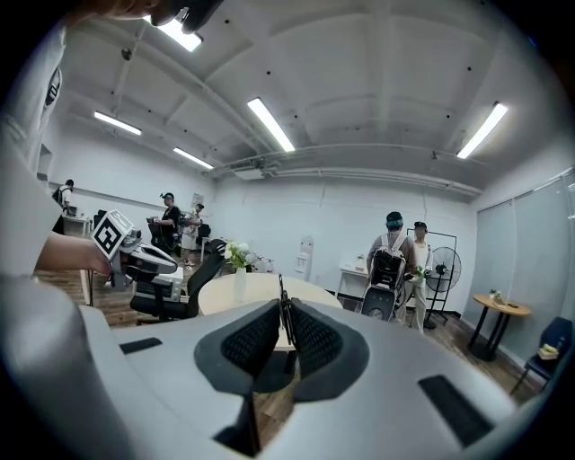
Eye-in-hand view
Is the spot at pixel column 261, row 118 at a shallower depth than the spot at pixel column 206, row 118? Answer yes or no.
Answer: Yes
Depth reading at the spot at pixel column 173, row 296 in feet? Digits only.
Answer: 3.0
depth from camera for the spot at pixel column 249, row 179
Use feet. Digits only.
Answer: 13.3
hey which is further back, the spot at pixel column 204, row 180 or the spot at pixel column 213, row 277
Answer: spot at pixel column 204, row 180
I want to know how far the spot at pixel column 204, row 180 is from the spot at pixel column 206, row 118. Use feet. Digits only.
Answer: 8.7
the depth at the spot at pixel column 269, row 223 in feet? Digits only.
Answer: 12.3
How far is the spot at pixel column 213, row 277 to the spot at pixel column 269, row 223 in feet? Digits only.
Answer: 9.2
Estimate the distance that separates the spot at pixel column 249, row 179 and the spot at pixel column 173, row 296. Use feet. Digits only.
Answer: 12.8
